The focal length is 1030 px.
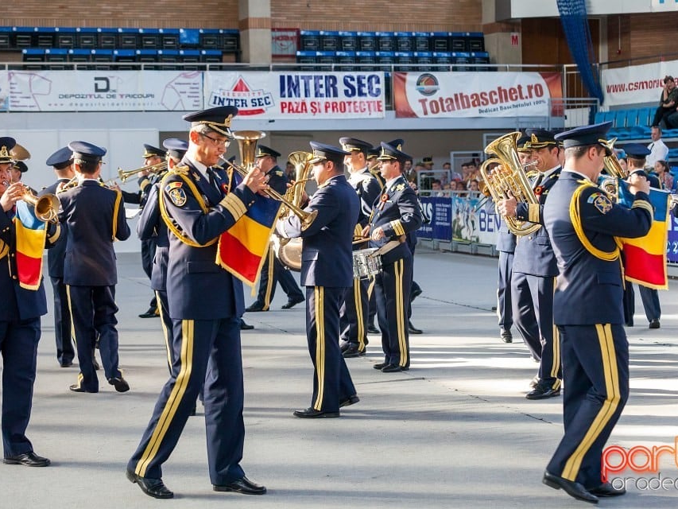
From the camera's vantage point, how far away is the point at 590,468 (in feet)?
18.4

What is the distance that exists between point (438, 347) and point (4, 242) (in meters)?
5.52

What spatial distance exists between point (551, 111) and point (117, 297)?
631 inches

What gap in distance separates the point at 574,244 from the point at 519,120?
22880 mm

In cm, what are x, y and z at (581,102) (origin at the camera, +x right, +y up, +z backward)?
(679, 426, -2887)

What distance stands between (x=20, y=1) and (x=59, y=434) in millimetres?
26372

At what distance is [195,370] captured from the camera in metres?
5.76

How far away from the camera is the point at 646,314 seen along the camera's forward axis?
11943mm

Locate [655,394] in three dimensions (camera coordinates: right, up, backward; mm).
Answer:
(2568, -1132, -8361)

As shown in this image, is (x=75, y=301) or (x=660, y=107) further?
(x=660, y=107)

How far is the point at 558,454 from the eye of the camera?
18.4ft

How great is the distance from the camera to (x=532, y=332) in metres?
8.86

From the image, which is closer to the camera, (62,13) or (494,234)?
(494,234)

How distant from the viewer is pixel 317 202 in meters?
7.67

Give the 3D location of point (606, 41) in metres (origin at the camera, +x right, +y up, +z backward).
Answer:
(8.49, 6.74, -32.68)

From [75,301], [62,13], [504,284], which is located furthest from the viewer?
[62,13]

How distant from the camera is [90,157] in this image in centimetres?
879

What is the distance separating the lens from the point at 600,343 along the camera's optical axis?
555cm

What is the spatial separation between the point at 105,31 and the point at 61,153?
22343 millimetres

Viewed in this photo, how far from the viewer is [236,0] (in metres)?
32.8

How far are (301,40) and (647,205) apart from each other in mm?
27281

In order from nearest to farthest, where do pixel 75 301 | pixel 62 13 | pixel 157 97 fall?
pixel 75 301, pixel 157 97, pixel 62 13

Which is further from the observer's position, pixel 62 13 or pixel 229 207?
pixel 62 13
